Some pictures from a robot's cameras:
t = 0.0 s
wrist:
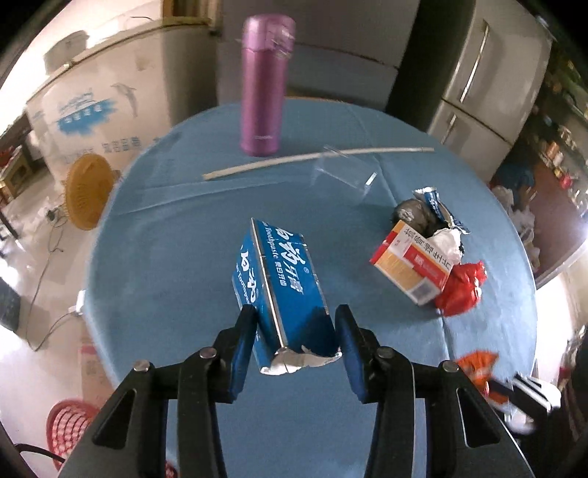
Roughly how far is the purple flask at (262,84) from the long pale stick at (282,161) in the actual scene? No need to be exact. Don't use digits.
Twelve centimetres.
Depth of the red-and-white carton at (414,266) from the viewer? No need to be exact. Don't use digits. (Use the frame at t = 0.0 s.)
Nineteen centimetres.
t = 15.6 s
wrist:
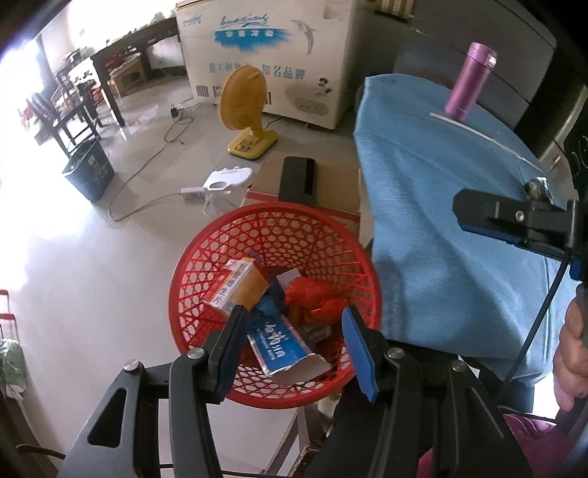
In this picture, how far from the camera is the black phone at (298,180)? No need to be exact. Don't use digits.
Forty-four centimetres.
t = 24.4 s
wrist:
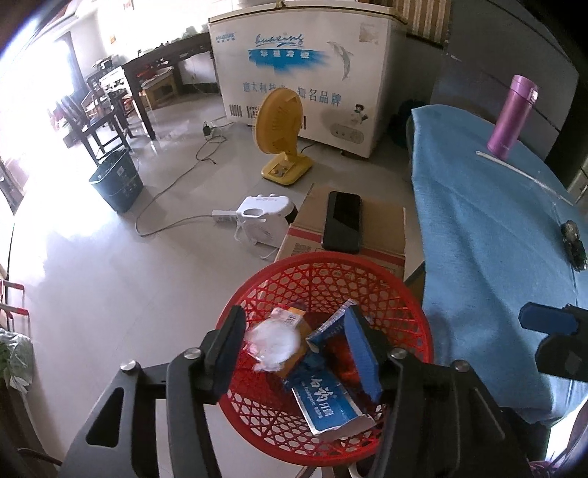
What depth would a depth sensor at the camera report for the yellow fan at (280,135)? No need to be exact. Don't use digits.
Ninety-one centimetres.
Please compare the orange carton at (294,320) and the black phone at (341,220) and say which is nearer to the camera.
The orange carton.
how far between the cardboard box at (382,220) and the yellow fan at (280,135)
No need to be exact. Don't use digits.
Seventy centimetres.
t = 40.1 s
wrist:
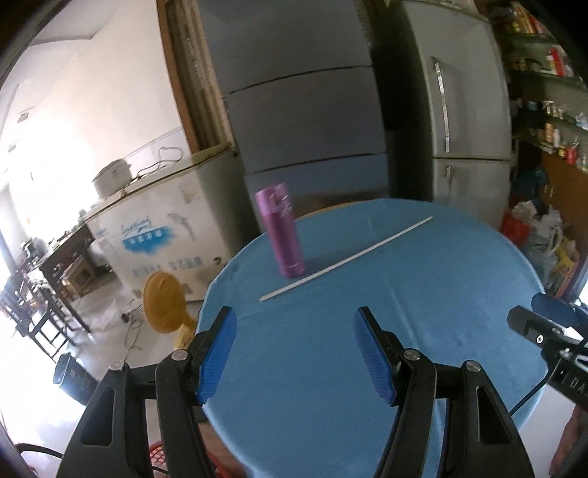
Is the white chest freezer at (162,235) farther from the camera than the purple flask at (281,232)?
Yes.
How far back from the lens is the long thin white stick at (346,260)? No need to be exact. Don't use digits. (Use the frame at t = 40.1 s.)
Fifty-three centimetres.
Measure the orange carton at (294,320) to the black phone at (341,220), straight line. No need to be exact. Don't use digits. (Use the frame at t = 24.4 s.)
Twenty-four centimetres.
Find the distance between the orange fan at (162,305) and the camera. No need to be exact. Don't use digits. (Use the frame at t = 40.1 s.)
Ninety-six centimetres.
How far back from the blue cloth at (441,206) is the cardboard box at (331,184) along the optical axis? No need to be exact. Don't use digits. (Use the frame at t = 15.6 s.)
Twenty-three centimetres.
